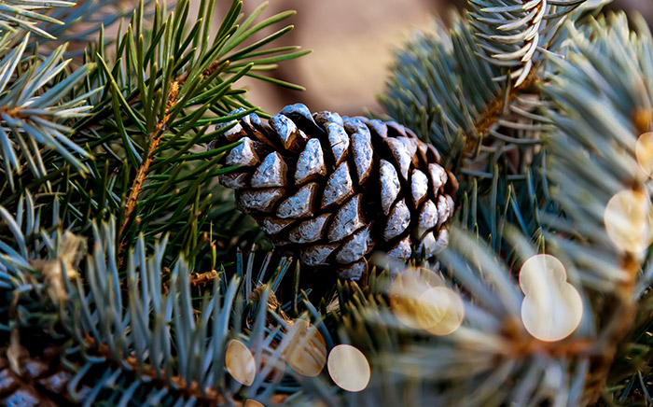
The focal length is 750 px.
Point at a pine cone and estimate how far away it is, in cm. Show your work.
Location: (340, 186)
Opposite edges: (209, 147), (450, 217)
Apparent span = sqrt((450 - 209)**2 + (217 - 147)**2) = 251 px
Physical span ~ 6.2 cm
Depth = focal length * physical span / apparent span = 750 * 6.2 / 251 = 18.5 cm
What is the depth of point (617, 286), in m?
0.128
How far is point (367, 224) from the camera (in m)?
0.188
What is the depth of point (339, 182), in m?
0.182
